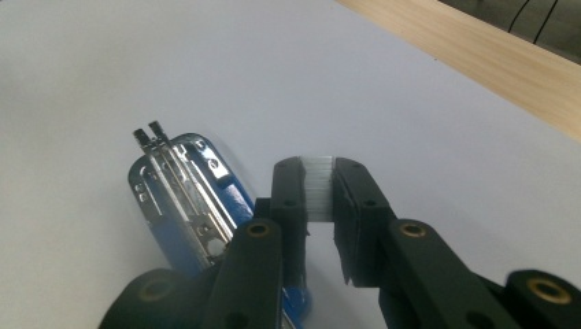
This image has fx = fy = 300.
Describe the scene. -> A black two-fingered gripper holds a small pale, ridged block above a white surface. Beside it lies a blue device with shiny metal parts, partly hidden by the gripper. A strip of light wood runs along the upper right, with dark cables beyond it.
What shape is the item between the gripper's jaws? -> A small rectangular block
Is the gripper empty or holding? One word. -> Holding
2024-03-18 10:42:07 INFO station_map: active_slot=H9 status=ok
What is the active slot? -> H9
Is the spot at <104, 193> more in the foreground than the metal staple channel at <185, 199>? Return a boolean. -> false
